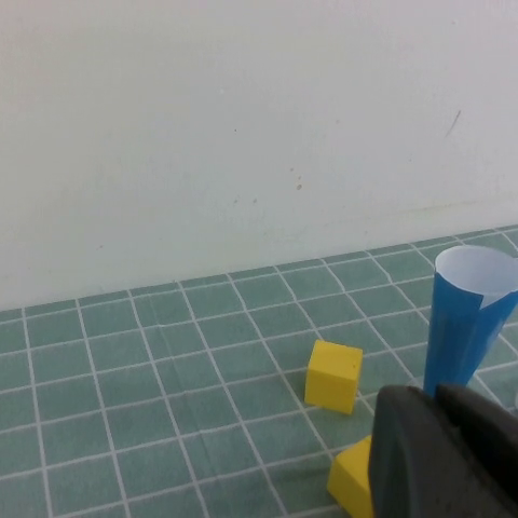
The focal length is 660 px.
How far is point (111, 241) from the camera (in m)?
0.649
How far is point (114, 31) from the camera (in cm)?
53.2
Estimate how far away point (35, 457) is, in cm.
50.1
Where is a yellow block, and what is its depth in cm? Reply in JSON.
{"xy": [349, 479], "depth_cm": 43.6}
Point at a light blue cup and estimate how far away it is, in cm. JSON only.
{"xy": [476, 277], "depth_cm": 46.7}
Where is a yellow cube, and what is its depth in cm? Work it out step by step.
Location: (335, 367)
Opposite edges: (326, 407), (339, 345)
Size in the image = √((339 - 326)² + (407 - 345)²) = 63 px
Physical size ≈ 5.1 cm
Distance from the camera = focal length × physical size / size in the image = 660 × 5.1 / 63 = 53.4 cm
